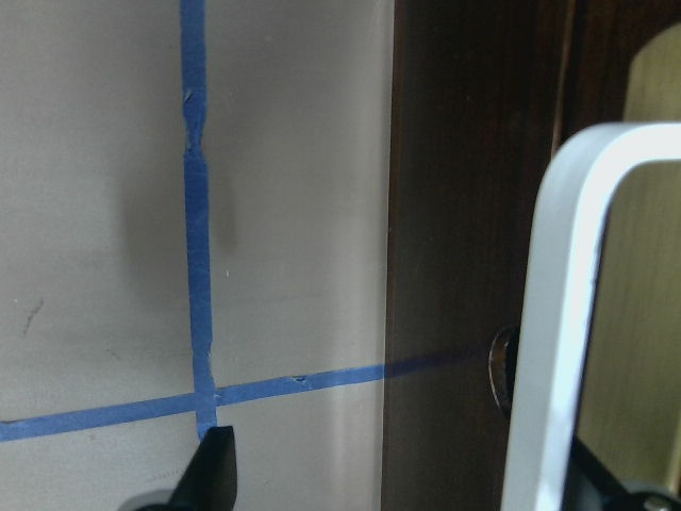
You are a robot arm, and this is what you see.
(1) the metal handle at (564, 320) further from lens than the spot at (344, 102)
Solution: No
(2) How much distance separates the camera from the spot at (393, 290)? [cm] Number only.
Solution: 26.5
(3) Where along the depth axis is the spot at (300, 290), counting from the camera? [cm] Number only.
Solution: 25.5
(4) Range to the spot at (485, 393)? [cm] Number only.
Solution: 19.5
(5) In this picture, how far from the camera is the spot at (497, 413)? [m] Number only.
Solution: 0.188
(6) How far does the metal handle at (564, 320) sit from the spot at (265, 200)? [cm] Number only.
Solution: 15.4
